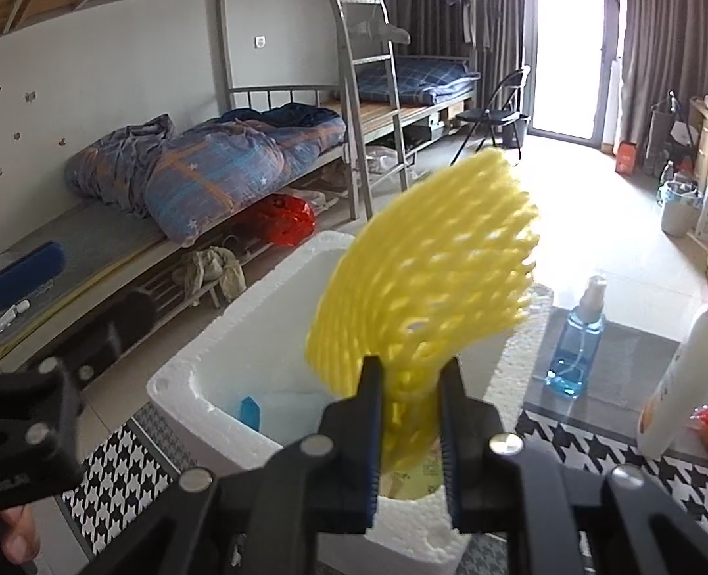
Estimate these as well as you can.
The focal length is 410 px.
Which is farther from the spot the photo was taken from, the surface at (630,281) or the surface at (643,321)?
The surface at (630,281).
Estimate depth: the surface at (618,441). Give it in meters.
About 0.29 metres from the camera.
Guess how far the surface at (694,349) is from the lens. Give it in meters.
0.21 metres, roughly.
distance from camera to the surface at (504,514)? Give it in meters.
The depth is 0.06 metres.
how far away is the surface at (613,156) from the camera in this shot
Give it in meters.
Roughly 2.90 metres.
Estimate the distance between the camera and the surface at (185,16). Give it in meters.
It's 1.84 metres away.
